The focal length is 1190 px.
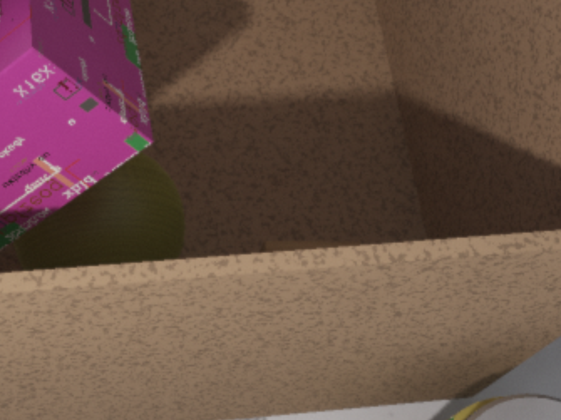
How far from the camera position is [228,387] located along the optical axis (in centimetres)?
51.3

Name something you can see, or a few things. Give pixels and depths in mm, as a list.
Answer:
- box [5, 77]: 382 mm

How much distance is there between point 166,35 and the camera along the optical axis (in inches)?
25.57

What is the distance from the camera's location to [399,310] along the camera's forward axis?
1.434 ft

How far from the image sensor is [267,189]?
2.052 ft

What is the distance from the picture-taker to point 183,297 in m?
0.384

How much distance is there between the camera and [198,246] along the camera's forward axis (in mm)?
606

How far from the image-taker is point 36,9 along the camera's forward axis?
15.50 inches
